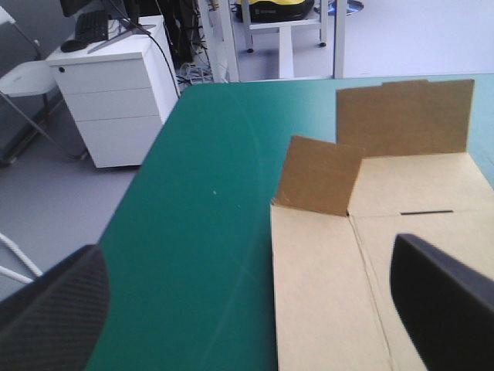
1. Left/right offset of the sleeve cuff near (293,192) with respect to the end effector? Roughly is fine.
I don't see the sleeve cuff anywhere in the frame.
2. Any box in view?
Yes
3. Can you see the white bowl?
No
